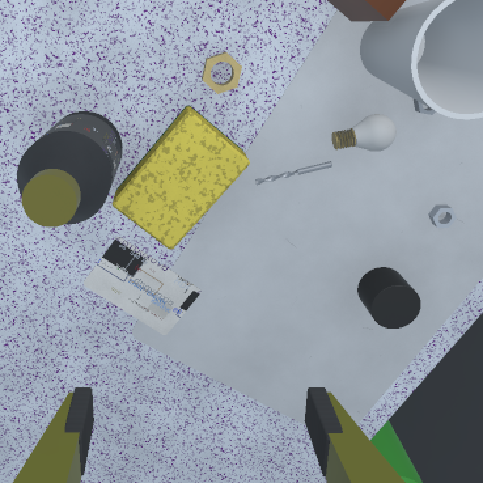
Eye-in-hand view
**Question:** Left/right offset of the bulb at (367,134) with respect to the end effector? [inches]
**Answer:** 5.2 to the right

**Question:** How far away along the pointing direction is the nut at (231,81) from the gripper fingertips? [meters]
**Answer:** 0.249

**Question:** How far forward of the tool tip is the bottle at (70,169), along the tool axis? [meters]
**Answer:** 0.149

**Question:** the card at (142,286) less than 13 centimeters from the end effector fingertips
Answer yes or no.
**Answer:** No

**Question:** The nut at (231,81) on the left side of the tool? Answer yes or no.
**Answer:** No

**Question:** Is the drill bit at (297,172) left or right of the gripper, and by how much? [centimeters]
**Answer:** 9.0 to the right

